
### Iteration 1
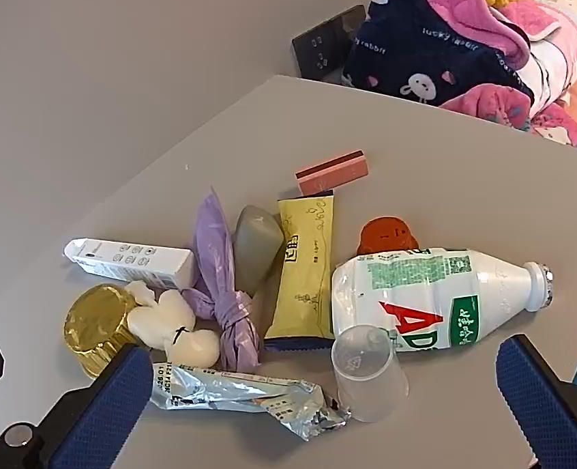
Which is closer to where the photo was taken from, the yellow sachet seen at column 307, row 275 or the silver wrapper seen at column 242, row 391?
The silver wrapper
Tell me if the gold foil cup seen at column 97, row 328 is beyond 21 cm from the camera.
Yes
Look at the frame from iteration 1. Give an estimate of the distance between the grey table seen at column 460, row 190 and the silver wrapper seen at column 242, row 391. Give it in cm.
23.8 cm

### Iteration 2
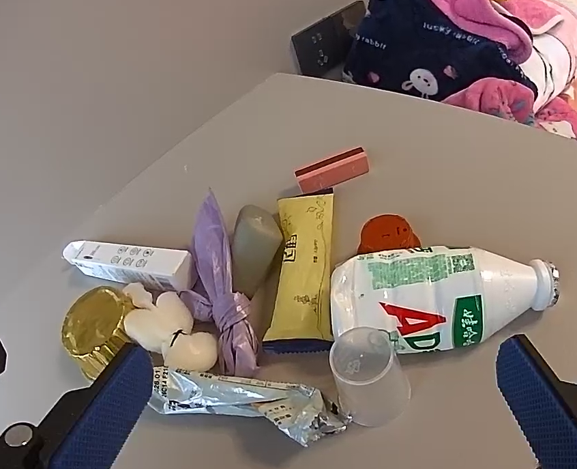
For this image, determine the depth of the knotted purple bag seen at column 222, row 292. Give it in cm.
28.4 cm
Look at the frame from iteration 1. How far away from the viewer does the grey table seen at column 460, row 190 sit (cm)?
33.2 cm
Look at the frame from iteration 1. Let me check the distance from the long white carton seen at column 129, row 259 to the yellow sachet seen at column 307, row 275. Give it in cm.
16.0 cm

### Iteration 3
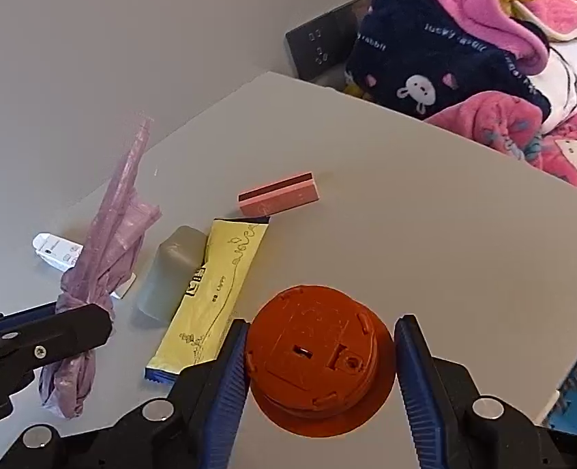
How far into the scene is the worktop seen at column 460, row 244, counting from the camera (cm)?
27.2 cm
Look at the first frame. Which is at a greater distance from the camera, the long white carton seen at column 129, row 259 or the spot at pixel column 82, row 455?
The long white carton seen at column 129, row 259
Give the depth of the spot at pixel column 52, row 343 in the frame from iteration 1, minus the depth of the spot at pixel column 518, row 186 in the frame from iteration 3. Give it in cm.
5.4 cm

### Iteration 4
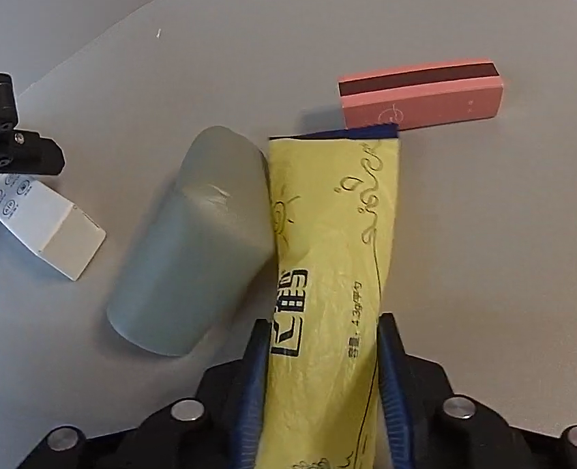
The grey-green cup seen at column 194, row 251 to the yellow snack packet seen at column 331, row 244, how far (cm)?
3.9 cm
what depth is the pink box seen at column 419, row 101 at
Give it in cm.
14.6 cm
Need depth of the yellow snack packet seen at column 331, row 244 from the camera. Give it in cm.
12.1 cm

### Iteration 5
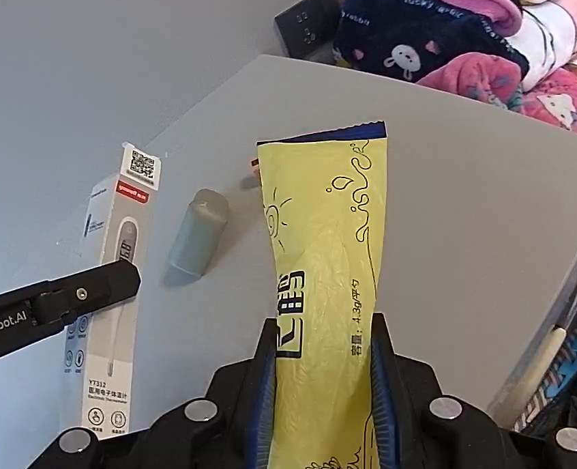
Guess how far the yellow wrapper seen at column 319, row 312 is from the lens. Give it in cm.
11.3 cm

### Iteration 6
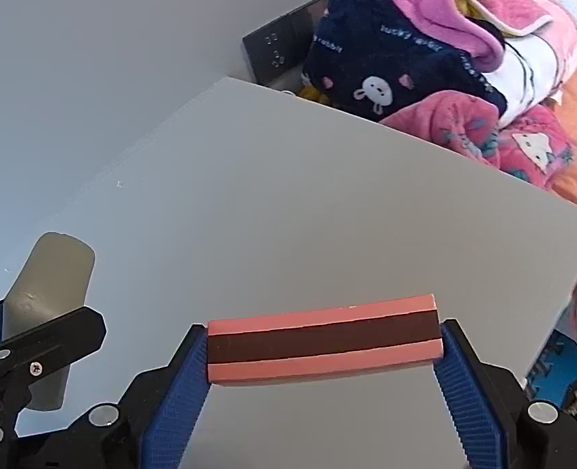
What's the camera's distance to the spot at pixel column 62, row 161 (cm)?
45.1 cm
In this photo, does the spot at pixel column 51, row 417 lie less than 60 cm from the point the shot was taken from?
Yes
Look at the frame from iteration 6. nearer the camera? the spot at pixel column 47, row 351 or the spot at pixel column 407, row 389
The spot at pixel column 47, row 351
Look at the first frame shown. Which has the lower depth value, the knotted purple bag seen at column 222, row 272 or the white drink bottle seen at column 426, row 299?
The white drink bottle
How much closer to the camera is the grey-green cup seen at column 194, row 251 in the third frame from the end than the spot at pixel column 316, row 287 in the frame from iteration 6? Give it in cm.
18.5 cm
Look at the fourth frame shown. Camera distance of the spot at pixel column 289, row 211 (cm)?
12.8 cm
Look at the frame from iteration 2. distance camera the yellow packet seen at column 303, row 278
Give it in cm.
27.9 cm
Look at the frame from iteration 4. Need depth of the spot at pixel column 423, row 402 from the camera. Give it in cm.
8.1 cm
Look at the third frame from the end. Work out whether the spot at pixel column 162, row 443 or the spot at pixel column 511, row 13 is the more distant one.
The spot at pixel column 511, row 13
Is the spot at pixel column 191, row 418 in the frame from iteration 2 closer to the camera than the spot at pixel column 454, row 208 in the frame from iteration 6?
Yes
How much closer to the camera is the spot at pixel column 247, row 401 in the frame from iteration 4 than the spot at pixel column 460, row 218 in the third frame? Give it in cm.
20.0 cm
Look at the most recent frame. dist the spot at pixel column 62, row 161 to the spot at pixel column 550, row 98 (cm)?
87.0 cm
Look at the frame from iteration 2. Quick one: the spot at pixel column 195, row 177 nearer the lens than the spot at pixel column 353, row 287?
No
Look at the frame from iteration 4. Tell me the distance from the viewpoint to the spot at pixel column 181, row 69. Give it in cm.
21.9 cm
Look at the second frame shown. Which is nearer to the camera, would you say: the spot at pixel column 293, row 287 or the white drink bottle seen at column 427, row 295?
The white drink bottle seen at column 427, row 295
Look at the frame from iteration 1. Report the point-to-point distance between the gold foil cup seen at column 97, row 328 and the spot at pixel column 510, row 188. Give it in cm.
35.2 cm
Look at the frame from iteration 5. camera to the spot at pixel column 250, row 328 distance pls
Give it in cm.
29.4 cm
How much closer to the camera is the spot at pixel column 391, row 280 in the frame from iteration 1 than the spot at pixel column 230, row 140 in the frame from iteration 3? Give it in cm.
20.9 cm
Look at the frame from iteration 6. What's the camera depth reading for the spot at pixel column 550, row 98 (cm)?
70.5 cm
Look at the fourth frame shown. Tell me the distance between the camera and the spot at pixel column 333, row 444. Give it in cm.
10.0 cm
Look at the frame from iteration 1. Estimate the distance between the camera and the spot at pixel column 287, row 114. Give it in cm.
49.5 cm
